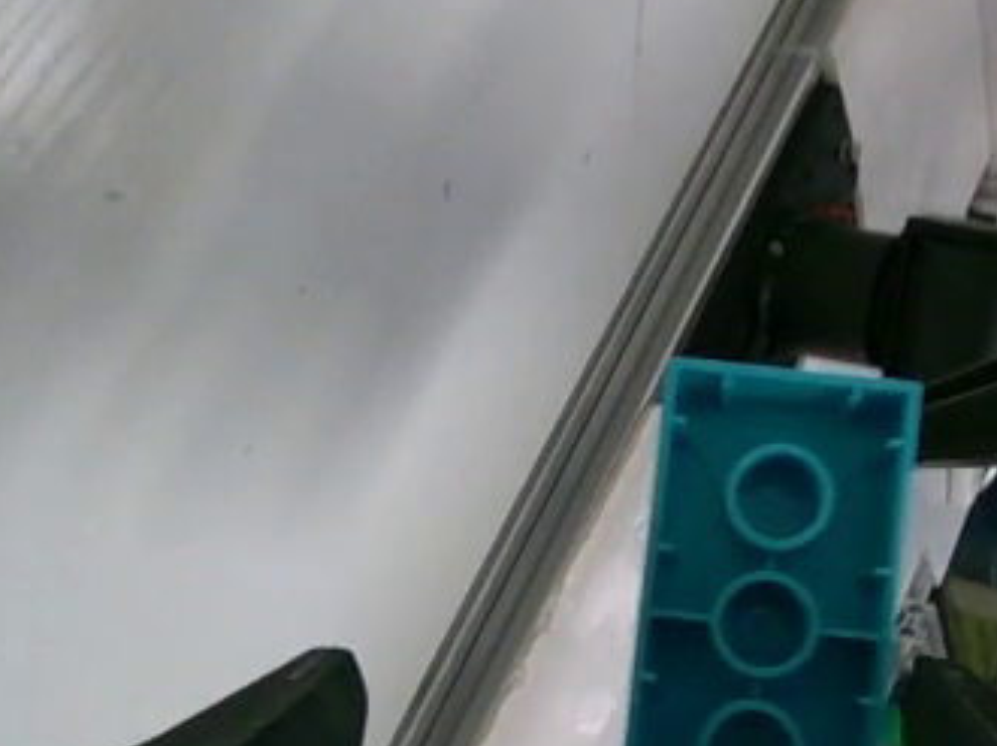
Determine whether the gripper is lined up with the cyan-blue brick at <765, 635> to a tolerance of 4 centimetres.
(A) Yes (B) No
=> A
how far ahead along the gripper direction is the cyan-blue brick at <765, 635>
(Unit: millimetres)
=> 6 millimetres
